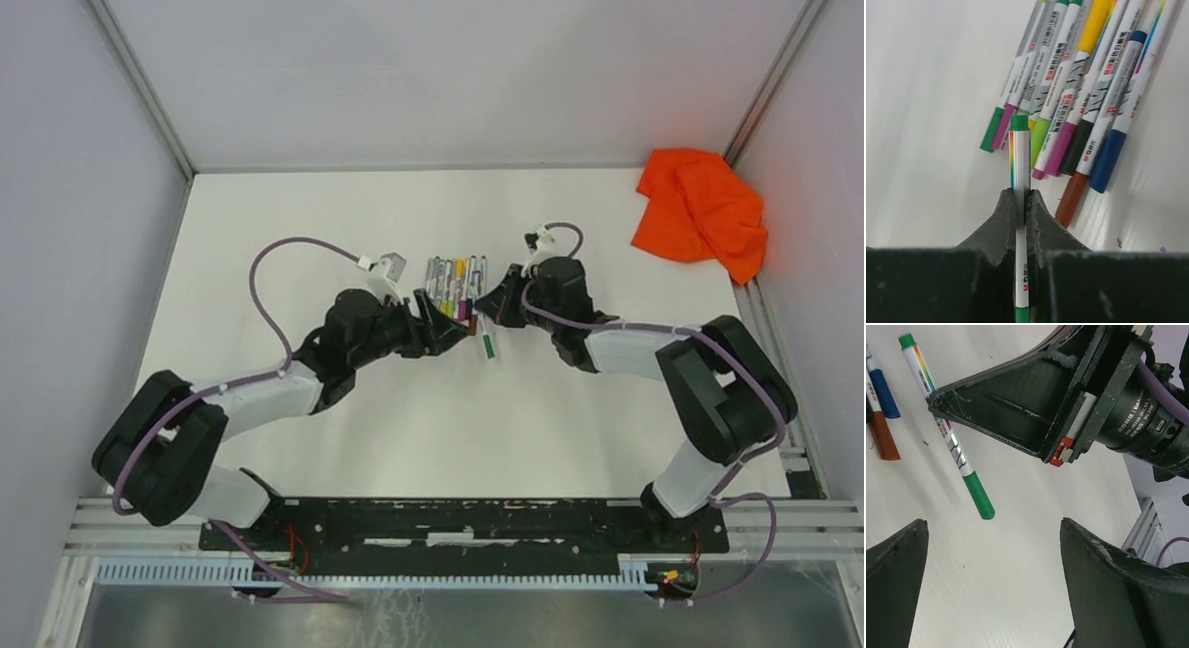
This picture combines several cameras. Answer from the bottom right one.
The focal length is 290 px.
### Estimate how far the green pen at <953, 445> sits to the left or right of the gripper tips. Give it in cm. Positive means right.
-2.8

### Determine if the end effector, advanced 4.6 cm along its pointing direction, would still be short of the green pen at <953, 445>.
Yes.

